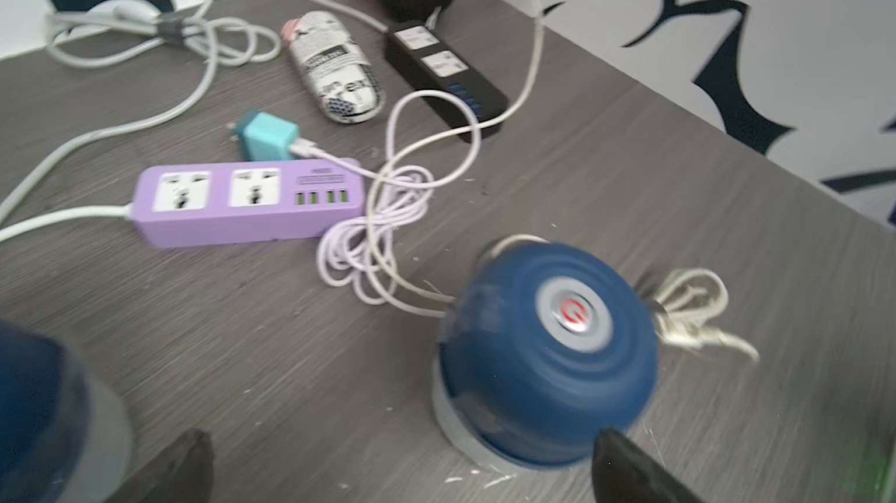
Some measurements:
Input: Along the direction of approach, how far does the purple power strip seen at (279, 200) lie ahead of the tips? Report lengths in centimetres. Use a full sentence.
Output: The along-axis distance from the fingertips to the purple power strip works out to 19.6 cm.
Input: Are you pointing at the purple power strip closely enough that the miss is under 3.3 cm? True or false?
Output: False.
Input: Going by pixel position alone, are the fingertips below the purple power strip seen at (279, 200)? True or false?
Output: True.
